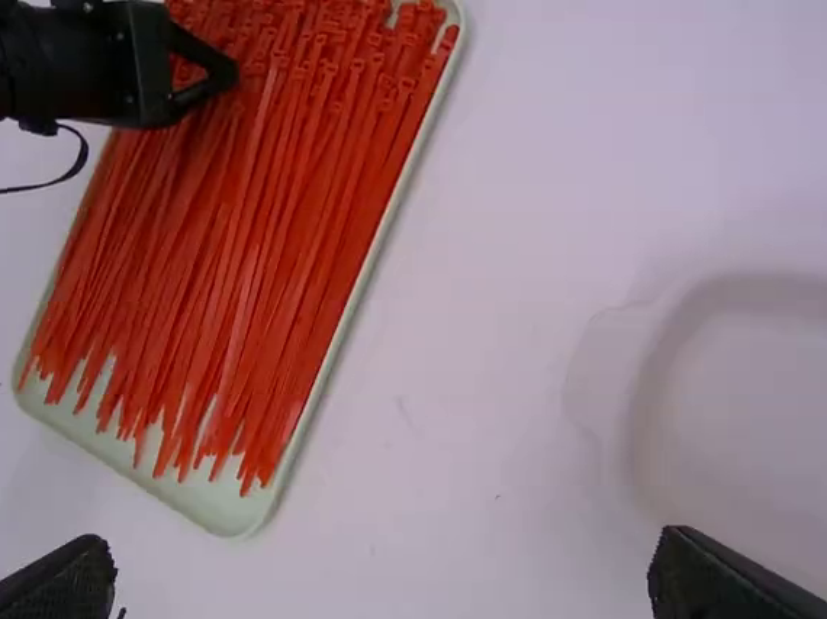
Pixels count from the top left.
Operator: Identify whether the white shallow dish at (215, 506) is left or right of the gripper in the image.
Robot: Left.
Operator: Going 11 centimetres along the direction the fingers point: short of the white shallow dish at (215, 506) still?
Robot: Yes.
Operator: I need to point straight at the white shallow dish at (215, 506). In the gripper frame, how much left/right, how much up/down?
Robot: Left by 10.9 centimetres / down by 17.8 centimetres.
